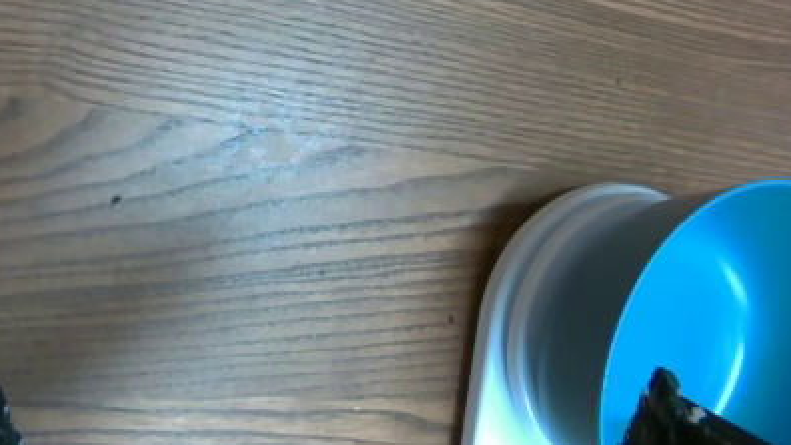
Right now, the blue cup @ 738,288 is 11.9 in from the gripper tips.
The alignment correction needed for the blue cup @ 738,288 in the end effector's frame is 7.9 in to the right and 4.4 in down.
